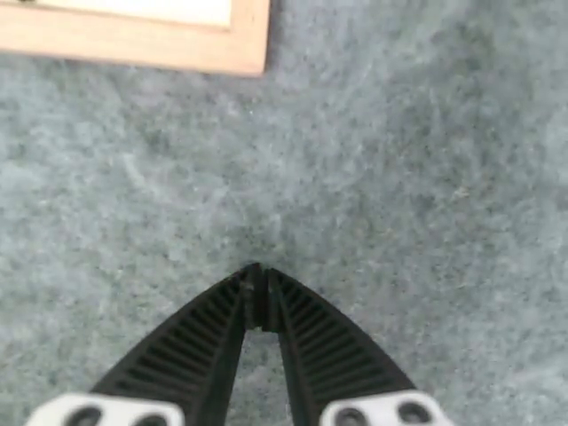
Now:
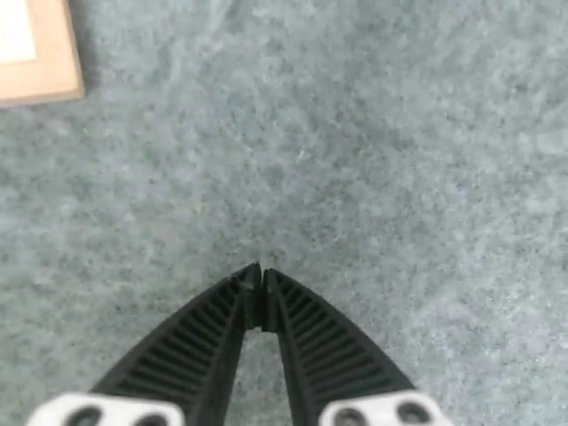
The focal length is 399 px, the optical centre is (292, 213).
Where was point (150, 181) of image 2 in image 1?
[300, 181]
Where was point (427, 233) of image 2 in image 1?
[555, 301]
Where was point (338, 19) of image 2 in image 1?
[549, 50]
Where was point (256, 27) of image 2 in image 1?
[458, 39]
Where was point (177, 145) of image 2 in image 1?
[337, 151]
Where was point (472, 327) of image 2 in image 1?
[561, 399]
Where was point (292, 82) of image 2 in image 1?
[476, 109]
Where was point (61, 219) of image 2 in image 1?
[205, 199]
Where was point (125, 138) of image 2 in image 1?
[289, 131]
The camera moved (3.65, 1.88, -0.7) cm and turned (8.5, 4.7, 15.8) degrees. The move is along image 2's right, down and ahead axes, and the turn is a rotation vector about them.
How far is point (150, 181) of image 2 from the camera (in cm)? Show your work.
Same point in image 1: (300, 181)
Lens distortion: small
With the camera's turn undone = (300, 181) rotated by (-8.5, -4.7, -15.8) degrees = (267, 243)
Shift in x = 267 − 150 = 117 px
Pixels from centre = 267 − 292 = -25 px
Depth = (focal length × move right − pixels from centre × move ahead) ÷ shift = (399 × 3.65 − (-25) × (-0.7)) ÷ 117 = (1456.35 − 17.5) ÷ 117 = 1438.85 ÷ 117 = 12.3 cm
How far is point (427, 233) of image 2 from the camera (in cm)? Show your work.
Same point in image 1: (555, 301)
Lens distortion: small
With the camera's turn undone = (555, 301) rotated by (-8.5, -4.7, -15.8) degrees = (539, 288)
Shift in x = 539 − 427 = 112 px
Pixels from centre = 539 − 292 = 247 px
Depth = (focal length × move right − pixels from centre × move ahead) ÷ shift = (399 × 3.65 − 247 × (-0.7)) ÷ 112 = (1456.35 − (-172.9)) ÷ 112 = 1629.25 ÷ 112 = 14.5 cm
